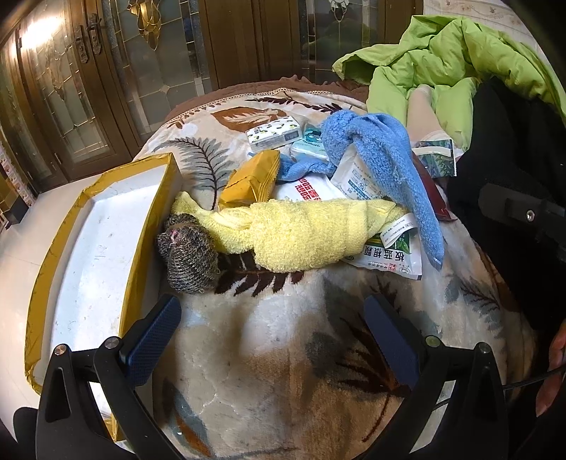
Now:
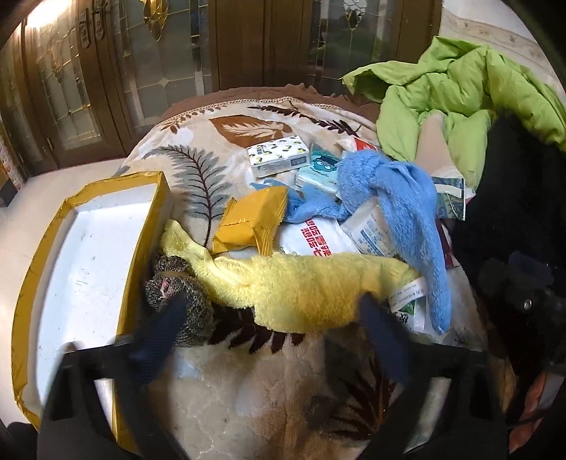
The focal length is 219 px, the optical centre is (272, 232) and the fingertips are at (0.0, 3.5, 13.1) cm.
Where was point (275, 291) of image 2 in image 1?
[270, 226]
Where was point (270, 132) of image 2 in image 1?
[266, 118]
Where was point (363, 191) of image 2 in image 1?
[342, 142]
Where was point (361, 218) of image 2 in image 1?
[346, 168]
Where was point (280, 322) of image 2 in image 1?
[277, 256]
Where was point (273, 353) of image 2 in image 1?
[275, 292]
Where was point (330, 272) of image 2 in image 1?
[318, 208]
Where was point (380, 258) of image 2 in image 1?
[367, 200]
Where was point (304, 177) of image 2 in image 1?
[297, 149]
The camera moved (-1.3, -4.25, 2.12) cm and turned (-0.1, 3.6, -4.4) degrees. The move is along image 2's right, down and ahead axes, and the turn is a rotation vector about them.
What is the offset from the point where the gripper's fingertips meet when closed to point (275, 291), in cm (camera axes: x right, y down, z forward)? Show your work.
Match in image 1: (270, 226)
Lens distortion: small
With the camera's turn undone = (270, 226) rotated by (0.1, -3.6, 4.4) degrees = (257, 225)
Disparity in y = 225 - 291 = -66 px
Pixels from centre = 225 - 232 = -7 px
Depth = (focal length × move down - pixels from centre × move ahead) / disparity = (219 × (-4.25) - (-7) × 2.12) / (-66) = (-930.75 - (-14.84)) / (-66) = -915.91 / (-66) = 13.9 cm
Right of the camera ≈ 0.2 cm
Down from the camera ≈ 3.9 cm
From the fingertips = (right, down, depth) - fingertips = (0.2, 3.9, 13.9) - (0.0, 3.5, 13.1) = (0.2, 0.4, 0.8) cm
Between the fingers? maybe
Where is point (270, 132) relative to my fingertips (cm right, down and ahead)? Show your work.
Match in image 1: (266, 118)
Lens distortion: too large to triangulate
Depth ≈ 31.6 cm
Right of the camera ≈ -0.3 cm
Down from the camera ≈ -15.5 cm
From the fingertips = (right, down, depth) - fingertips = (-0.3, -15.5, 31.6) - (0.0, 3.5, 13.1) = (-0.3, -19.0, 18.5) cm
Between the fingers? no
